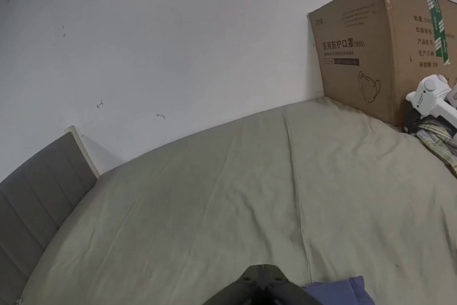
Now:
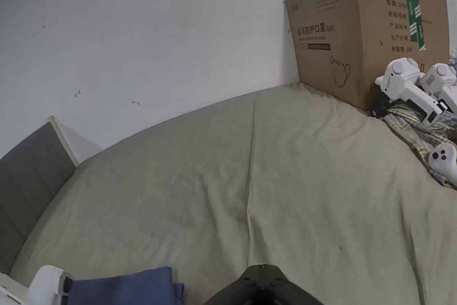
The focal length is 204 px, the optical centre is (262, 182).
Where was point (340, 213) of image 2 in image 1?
[392, 232]
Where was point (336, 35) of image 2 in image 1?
[365, 51]
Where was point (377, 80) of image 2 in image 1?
[408, 96]
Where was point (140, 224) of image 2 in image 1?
[179, 244]
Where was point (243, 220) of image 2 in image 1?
[298, 242]
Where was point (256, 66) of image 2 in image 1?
[282, 81]
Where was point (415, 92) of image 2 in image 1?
[446, 109]
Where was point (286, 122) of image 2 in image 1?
[322, 139]
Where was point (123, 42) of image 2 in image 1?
[147, 54]
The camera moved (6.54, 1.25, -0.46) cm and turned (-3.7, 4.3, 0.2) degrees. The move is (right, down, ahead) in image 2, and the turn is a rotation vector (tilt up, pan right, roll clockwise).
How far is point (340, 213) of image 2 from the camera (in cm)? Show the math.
In image 1: (392, 232)
Lens distortion: too large to triangulate
Depth by eye: about 30.7 cm
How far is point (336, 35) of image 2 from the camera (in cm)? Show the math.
In image 1: (365, 51)
Lens distortion: too large to triangulate
Depth by eye: about 58.8 cm
